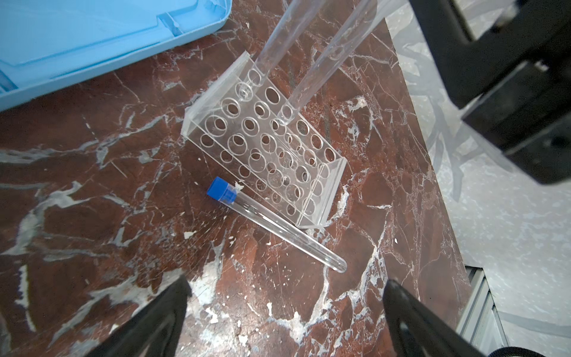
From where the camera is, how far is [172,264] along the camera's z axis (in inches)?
5.49

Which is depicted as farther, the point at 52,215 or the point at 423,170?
the point at 423,170

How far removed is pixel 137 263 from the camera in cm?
13.0

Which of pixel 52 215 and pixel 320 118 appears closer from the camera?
pixel 52 215

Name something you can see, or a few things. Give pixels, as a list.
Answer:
- clear grid rack (262, 145)

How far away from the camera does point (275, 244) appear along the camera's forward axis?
7.26 inches

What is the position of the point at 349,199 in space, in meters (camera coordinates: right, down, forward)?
(0.082, 0.025, 0.251)

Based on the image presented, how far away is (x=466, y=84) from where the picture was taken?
2.92 inches

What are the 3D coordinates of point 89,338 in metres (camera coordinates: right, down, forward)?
(-0.110, 0.085, 0.113)

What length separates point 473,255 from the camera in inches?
17.61

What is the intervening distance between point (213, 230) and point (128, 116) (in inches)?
3.86

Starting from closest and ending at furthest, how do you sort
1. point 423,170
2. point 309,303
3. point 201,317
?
1. point 201,317
2. point 309,303
3. point 423,170

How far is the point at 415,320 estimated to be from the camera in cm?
7.1

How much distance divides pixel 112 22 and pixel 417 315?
9.24 inches

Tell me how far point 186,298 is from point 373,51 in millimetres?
424

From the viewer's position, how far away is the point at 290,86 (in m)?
0.231

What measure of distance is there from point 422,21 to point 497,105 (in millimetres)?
45

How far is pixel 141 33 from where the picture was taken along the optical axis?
14.9 centimetres
